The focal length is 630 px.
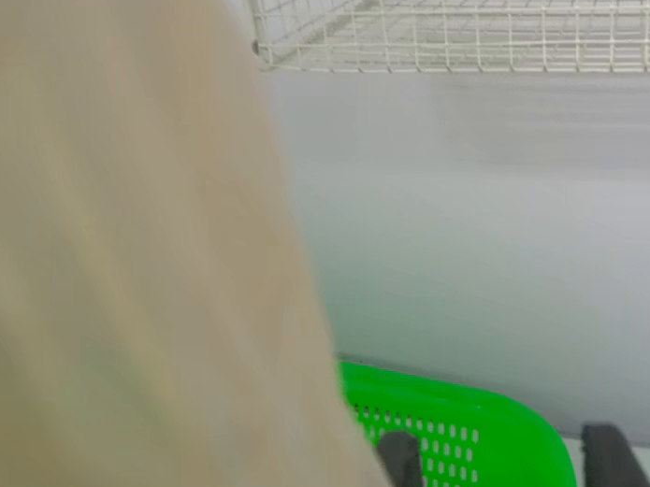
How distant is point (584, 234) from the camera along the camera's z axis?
42.8 cm

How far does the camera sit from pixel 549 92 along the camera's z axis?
15.55 inches

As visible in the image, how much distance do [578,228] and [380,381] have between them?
16.4 cm

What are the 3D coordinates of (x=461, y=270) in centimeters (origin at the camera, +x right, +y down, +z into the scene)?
(10.5, 1.9, 48.4)

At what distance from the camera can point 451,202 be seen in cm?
46.3

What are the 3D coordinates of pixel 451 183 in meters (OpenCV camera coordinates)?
(0.092, -0.040, 0.456)

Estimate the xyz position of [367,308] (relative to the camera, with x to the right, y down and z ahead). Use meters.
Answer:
(0.038, 0.046, 0.536)

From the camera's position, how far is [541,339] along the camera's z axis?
1.570 feet

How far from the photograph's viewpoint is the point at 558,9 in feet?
1.17

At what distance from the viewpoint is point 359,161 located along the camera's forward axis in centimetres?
48.2

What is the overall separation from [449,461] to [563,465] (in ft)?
0.27

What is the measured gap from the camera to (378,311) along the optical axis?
0.53m

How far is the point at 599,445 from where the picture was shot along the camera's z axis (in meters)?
0.08

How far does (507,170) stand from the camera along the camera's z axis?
0.43m
